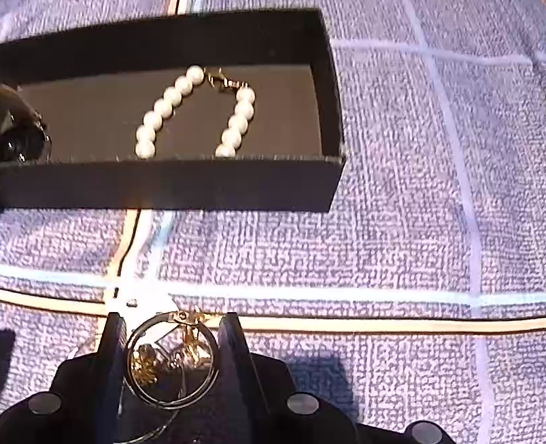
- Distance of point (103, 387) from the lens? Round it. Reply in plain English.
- Measured from the camera, point (103, 387) is 3 in away.
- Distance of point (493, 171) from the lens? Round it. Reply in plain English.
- Measured from the camera, point (493, 171) is 8 in away.
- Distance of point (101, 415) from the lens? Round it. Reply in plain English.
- Measured from the camera, point (101, 415) is 3 in away.
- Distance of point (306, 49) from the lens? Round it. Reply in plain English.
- Measured from the camera, point (306, 49) is 9 in away.
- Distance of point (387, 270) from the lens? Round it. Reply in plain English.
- Measured from the camera, point (387, 270) is 7 in away.
